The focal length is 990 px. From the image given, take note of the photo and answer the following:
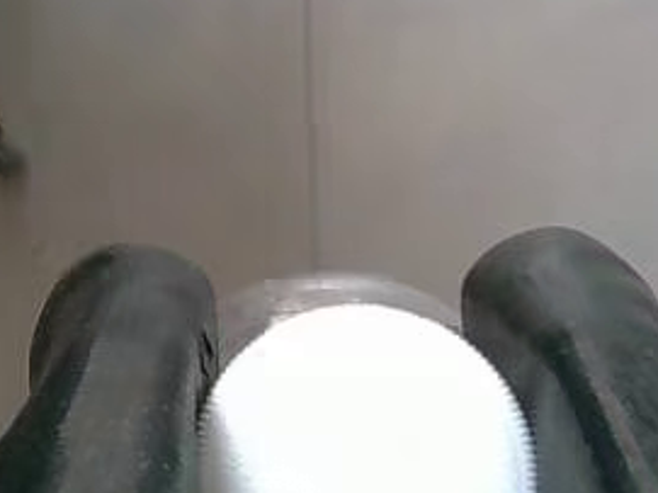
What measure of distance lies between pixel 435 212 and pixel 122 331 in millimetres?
581

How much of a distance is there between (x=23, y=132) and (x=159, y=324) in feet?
2.311

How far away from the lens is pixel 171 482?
0.065 metres

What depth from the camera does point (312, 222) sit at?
67.4 centimetres

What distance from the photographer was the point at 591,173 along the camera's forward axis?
24.56 inches

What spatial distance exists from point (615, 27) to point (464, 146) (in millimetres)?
117

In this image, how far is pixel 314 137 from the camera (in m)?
0.672

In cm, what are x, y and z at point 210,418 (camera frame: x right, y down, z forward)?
(-1.0, 1.4, 8.0)

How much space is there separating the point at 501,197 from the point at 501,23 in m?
0.112

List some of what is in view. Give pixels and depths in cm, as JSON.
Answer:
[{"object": "white ribbed cap", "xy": [367, 479], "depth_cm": 7.7}]

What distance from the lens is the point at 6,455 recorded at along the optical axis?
6.6 centimetres

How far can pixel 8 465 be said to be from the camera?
0.064m

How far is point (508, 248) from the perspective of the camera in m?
0.095

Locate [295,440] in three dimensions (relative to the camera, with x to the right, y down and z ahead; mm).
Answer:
(-3, 15, 78)

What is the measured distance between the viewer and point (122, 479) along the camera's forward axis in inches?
2.43
